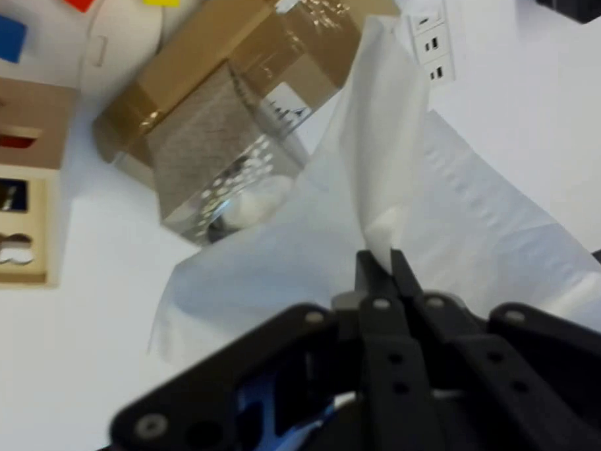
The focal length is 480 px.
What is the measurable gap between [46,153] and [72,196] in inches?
6.15

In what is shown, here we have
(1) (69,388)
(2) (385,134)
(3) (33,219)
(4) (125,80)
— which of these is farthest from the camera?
(1) (69,388)

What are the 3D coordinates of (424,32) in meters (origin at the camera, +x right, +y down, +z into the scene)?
(0.135, -0.212, 0.536)

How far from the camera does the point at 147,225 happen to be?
23.25 inches

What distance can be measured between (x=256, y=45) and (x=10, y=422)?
2.427ft

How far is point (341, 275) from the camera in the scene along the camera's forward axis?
0.578 ft

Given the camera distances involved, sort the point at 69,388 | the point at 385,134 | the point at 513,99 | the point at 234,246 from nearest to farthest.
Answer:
the point at 385,134
the point at 234,246
the point at 513,99
the point at 69,388

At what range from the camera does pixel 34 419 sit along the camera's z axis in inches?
31.27

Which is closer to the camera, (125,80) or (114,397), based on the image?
(125,80)

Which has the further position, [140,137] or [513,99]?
[513,99]

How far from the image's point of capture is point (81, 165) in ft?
1.700

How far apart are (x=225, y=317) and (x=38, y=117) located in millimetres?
339

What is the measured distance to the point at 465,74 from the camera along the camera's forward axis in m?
0.584

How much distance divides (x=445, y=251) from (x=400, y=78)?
66 millimetres

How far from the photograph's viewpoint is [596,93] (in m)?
0.657

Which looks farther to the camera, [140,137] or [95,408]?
[95,408]

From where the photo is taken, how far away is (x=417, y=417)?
79 mm

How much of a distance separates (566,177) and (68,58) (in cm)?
69.7

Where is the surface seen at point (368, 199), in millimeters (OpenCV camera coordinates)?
(22, -9, 162)

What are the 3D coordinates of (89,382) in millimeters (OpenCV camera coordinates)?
(-338, 251, 765)

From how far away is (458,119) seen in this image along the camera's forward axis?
2.050 feet

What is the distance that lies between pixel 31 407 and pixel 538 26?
35.67 inches

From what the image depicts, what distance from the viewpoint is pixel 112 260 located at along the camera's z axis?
2.009ft
